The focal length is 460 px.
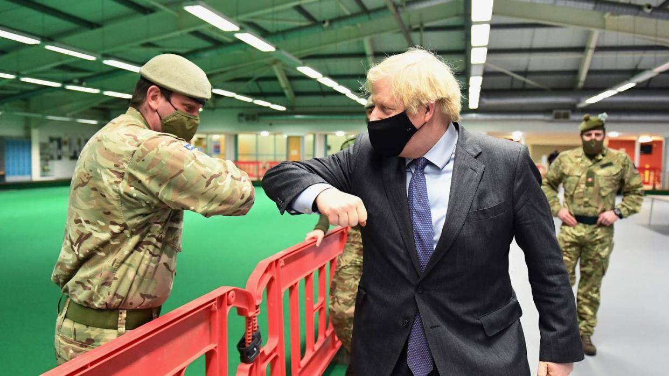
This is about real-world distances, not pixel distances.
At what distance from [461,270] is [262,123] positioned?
24.3m

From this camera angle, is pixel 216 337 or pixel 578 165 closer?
pixel 216 337

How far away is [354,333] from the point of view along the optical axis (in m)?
1.62

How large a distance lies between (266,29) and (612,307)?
13353mm

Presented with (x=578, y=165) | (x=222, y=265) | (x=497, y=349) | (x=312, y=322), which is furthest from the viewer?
(x=222, y=265)

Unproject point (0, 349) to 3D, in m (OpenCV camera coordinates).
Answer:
(-2.68, 1.29, 3.68)

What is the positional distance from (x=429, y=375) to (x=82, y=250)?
4.23 ft

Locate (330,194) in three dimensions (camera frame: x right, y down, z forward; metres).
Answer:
(-0.01, 0.02, 1.29)

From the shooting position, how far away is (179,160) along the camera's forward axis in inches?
61.6

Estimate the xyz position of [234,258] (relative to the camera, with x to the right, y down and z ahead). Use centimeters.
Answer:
(-153, 108, 699)

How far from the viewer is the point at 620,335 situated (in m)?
4.17

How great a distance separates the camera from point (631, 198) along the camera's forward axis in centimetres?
412

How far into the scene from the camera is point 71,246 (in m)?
1.70

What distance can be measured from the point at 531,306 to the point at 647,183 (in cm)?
2082

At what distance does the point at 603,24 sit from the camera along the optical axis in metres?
12.1

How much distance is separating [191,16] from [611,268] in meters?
10.1

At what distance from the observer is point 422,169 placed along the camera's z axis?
1496mm

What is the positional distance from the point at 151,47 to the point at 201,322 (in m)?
15.4

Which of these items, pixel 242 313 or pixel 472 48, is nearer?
pixel 242 313

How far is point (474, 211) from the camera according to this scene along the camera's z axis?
4.51 feet

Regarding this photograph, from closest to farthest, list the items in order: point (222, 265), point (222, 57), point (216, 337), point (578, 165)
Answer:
point (216, 337), point (578, 165), point (222, 265), point (222, 57)

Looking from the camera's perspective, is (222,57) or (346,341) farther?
(222,57)

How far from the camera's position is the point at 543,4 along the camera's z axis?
11977 millimetres
